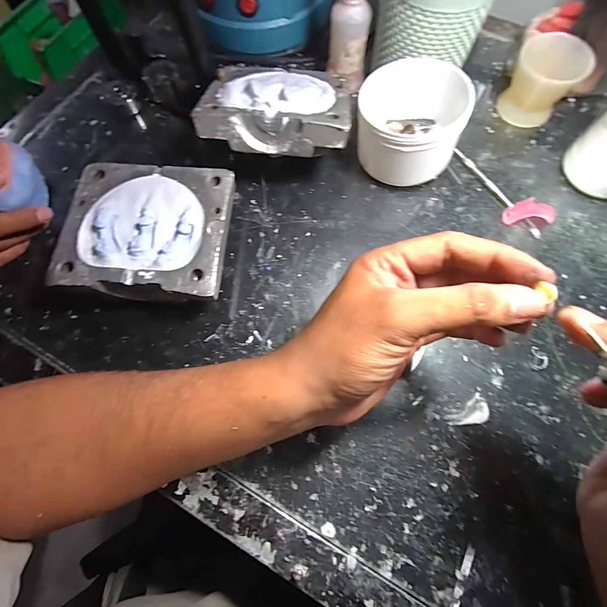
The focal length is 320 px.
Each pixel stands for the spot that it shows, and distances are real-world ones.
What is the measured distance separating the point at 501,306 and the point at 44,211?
0.344 metres

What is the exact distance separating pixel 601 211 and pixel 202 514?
0.437 meters

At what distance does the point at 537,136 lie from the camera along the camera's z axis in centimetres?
33.5

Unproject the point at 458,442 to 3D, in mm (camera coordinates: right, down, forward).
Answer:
(116, 103, 238)

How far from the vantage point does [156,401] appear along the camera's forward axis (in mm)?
172

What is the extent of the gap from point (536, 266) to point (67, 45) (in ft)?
1.926

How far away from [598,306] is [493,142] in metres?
0.190

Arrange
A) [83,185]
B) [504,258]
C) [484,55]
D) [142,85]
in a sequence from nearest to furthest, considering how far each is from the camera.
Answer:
[504,258], [83,185], [142,85], [484,55]

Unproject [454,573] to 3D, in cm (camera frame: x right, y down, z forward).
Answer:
(10.0, 17.9, 21.2)

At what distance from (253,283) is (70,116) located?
28.7 cm

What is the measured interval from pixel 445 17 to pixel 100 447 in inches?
15.41

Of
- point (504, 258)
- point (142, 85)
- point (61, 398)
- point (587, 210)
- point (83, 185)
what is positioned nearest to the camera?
point (504, 258)

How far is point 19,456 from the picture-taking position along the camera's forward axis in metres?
0.167

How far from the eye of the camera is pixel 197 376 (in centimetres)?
17.9

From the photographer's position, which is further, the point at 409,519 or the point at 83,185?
the point at 83,185

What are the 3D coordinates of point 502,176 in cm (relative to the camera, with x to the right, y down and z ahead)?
(19.9, -12.7, 32.0)

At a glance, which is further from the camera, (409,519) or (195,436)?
(409,519)

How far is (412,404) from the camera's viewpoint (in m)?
0.249

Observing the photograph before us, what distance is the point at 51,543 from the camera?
0.825 m

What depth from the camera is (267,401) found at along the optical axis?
0.165 m

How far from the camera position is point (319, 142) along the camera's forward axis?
26.2 centimetres

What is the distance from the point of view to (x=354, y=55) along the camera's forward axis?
0.324 meters

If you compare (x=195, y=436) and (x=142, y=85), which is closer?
(x=195, y=436)
